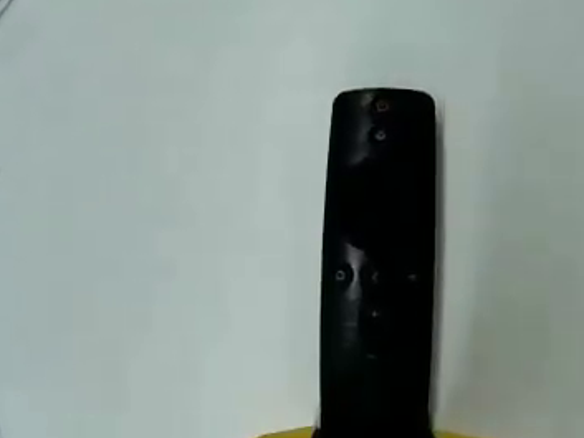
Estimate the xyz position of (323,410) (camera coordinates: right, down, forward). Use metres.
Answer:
(0.008, 0.063, 0.103)

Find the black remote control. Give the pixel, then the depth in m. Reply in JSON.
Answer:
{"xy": [376, 278], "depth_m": 0.102}

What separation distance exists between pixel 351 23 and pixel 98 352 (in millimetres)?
201

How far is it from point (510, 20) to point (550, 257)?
0.109 m

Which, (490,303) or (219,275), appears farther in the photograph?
(219,275)

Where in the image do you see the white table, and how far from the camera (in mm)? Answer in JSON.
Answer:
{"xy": [166, 162], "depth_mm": 156}

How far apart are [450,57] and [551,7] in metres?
0.069

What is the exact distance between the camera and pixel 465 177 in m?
0.114

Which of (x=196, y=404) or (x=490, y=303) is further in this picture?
(x=196, y=404)

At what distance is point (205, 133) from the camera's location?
15.1cm

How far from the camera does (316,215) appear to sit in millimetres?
129

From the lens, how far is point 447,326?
0.108 m

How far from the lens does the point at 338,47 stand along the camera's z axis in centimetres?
13.9

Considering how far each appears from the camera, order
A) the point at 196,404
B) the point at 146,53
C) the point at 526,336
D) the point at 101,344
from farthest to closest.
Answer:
the point at 146,53, the point at 101,344, the point at 196,404, the point at 526,336

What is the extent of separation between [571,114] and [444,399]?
12.6 cm

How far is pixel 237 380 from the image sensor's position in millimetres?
129

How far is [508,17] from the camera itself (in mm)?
118

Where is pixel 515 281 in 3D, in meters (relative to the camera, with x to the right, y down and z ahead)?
(0.077, 0.021, 0.103)

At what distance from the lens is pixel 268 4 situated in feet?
0.513
